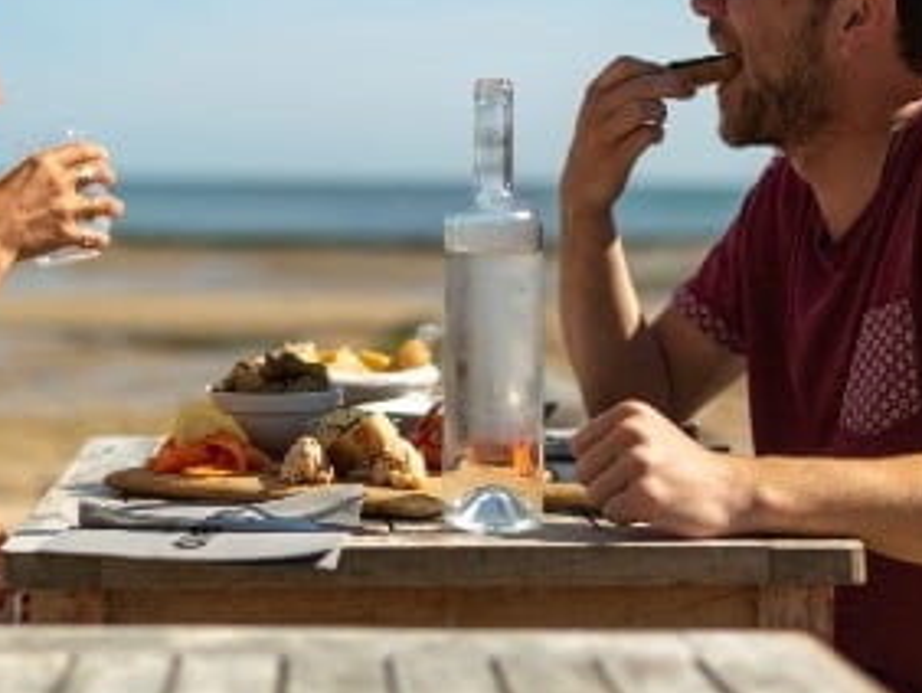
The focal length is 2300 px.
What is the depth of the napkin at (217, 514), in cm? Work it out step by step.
Endpoints: (76, 520), (362, 507)
Real size ~ 27.2 cm
Size in pixels = sqrt((362 - 76)**2 + (520 - 507)**2) = 286 px
Depth = focal length * real size / size in pixels = 2300 * 27.2 / 286 = 218.7 cm
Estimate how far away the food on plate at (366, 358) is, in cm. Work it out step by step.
Endpoints: (287, 353), (430, 346)
Real size ~ 20.7 cm
Size in pixels = sqrt((430 - 287)**2 + (353 - 346)**2) = 143 px
Depth = focal length * real size / size in pixels = 2300 * 20.7 / 143 = 332.9 cm
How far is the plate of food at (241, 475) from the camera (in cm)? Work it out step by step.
Endpoints: (106, 479), (441, 504)
Real size ~ 35.8 cm
Size in pixels = sqrt((441 - 106)**2 + (504 - 479)**2) = 336 px
Depth = focal length * real size / size in pixels = 2300 * 35.8 / 336 = 245.1 cm
